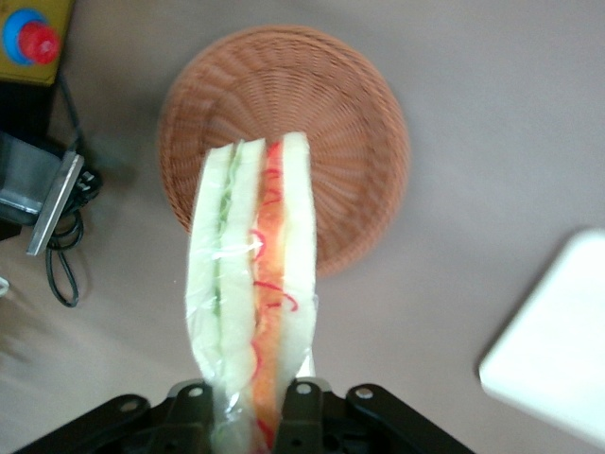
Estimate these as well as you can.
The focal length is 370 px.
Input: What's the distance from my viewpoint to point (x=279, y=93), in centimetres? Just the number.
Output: 44.5
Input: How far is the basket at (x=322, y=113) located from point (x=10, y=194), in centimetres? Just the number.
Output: 38.9
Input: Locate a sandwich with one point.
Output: (x=256, y=274)
